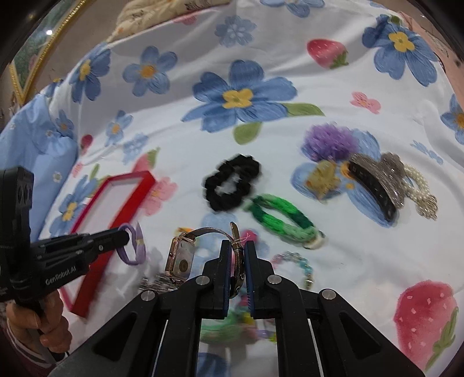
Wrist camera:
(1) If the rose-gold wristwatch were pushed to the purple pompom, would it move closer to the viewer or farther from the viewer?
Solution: Farther.
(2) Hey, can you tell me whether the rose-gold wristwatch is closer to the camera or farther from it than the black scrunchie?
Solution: Closer.
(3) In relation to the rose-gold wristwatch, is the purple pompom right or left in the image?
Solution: Right.
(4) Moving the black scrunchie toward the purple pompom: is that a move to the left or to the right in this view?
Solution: Right.
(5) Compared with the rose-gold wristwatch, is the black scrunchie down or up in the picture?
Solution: Up.
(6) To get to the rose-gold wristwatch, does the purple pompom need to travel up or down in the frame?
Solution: Down.
